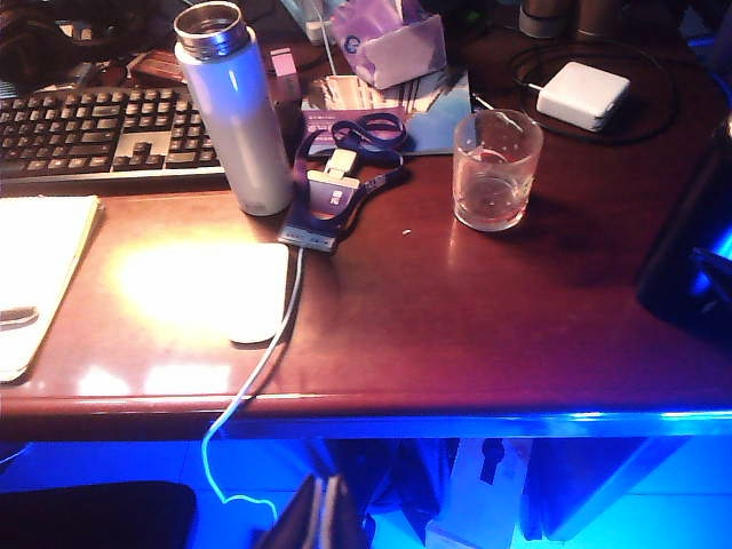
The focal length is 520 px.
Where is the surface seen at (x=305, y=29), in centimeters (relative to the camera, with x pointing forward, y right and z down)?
(72.1, -9.6, -34.1)

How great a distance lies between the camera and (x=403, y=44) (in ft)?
1.958

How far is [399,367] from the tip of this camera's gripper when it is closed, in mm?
343

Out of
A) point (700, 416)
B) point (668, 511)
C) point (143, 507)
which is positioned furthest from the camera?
point (668, 511)

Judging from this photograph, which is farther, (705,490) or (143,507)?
(705,490)

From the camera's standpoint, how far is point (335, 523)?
0.079 metres

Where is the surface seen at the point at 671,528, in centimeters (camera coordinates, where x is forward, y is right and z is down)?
(110.7, 63.1, 53.9)

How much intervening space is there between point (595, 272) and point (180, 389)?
0.381 meters

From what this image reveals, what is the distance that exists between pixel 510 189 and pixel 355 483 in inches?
28.82

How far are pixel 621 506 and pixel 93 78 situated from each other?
1.263 m

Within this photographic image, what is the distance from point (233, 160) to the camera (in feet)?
1.582

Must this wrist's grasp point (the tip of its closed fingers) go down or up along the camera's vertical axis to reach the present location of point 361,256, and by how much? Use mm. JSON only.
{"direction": "up", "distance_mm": 57}

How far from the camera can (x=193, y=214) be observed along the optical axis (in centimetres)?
55.0

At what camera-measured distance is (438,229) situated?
51.9 cm

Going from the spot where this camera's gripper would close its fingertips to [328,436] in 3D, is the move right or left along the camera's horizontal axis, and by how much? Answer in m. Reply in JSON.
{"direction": "left", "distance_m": 0.031}

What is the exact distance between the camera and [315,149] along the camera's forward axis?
58.5 cm

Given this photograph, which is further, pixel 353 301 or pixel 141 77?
pixel 141 77

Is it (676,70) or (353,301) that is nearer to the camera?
(353,301)

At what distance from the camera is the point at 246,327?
459 millimetres

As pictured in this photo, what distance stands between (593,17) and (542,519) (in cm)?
94.5

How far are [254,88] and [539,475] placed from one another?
955 millimetres

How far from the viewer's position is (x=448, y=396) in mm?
417

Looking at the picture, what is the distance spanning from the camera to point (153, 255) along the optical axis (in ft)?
1.708

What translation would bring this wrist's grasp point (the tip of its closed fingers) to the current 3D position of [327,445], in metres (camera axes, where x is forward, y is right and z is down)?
(0.996, -0.091, 0.318)

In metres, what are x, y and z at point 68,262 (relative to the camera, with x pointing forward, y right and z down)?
(0.510, -0.300, -0.013)

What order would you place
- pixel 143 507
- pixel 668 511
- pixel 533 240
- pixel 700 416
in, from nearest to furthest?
pixel 700 416
pixel 533 240
pixel 143 507
pixel 668 511

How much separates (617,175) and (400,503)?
76.1cm
